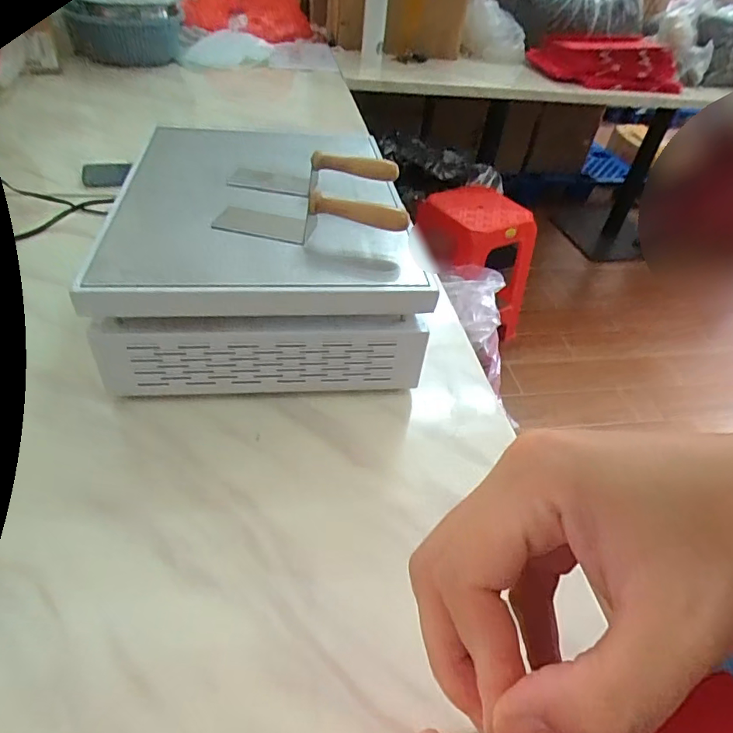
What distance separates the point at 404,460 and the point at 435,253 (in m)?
1.018

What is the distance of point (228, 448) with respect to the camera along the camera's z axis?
484 millimetres

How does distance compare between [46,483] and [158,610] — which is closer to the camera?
[158,610]

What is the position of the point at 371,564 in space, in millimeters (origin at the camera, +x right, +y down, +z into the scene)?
(4, 161, 410)

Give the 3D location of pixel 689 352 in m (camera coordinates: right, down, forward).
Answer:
(1.215, -0.051, 1.896)

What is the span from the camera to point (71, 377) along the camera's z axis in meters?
0.523

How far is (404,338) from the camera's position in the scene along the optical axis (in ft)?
1.629

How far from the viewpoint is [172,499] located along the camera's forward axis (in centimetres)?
44.1

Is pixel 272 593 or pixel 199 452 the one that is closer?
pixel 272 593

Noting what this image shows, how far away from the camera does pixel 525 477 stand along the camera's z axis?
137 mm

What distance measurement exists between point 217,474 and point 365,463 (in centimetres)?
13.8

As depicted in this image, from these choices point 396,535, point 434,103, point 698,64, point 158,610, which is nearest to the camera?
point 158,610

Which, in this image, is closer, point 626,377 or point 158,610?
point 158,610

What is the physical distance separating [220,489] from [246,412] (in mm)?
91

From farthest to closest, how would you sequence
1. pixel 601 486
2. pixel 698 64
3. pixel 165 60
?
pixel 698 64
pixel 165 60
pixel 601 486

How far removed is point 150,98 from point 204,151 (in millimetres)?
788

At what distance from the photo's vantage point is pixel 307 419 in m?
0.521

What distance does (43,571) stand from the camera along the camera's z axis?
1.273 ft

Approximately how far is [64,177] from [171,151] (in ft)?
1.172

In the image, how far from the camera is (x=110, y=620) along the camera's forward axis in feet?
1.207

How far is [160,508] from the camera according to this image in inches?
17.14

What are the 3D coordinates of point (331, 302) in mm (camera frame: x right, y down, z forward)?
(-31, -58, 457)

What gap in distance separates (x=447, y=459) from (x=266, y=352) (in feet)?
0.680
